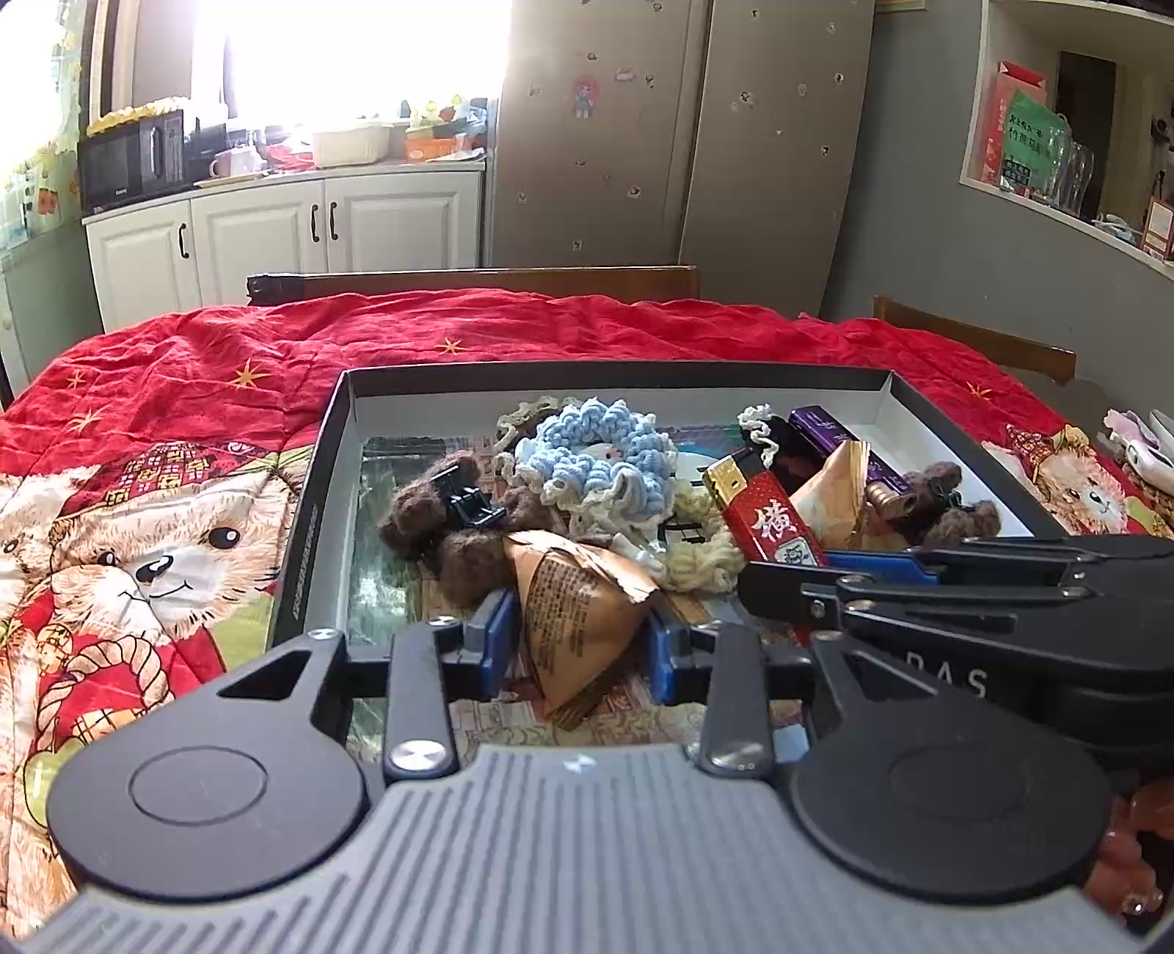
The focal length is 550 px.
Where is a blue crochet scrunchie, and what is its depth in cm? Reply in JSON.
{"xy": [580, 468], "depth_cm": 18.0}
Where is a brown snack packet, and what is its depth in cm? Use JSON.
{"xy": [580, 594], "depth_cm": 14.3}
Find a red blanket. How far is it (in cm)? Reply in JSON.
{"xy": [156, 452], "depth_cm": 22.9}
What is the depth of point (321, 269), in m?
1.425
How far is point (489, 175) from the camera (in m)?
1.175
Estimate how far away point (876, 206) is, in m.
1.196
